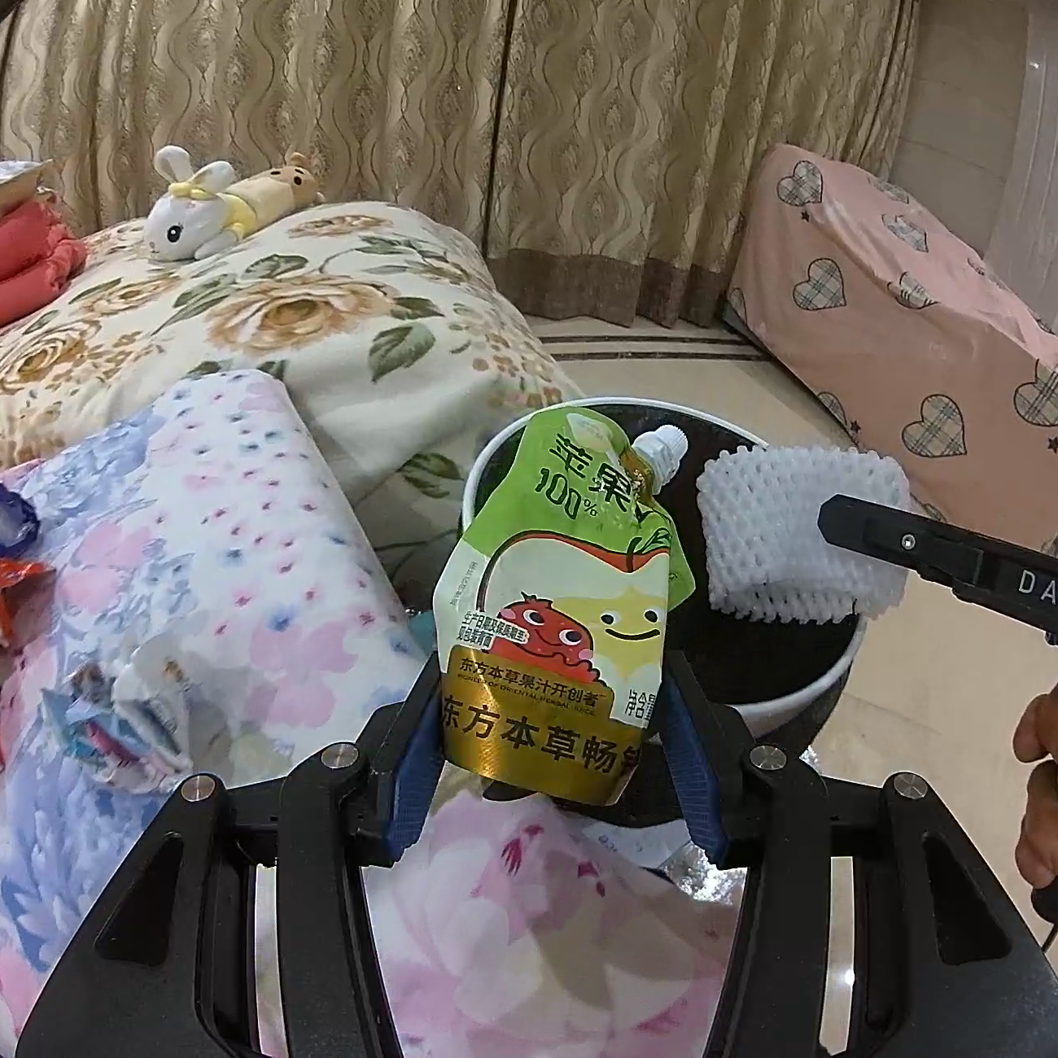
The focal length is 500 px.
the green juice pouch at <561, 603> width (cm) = 5.1
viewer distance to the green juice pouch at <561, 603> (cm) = 10.9
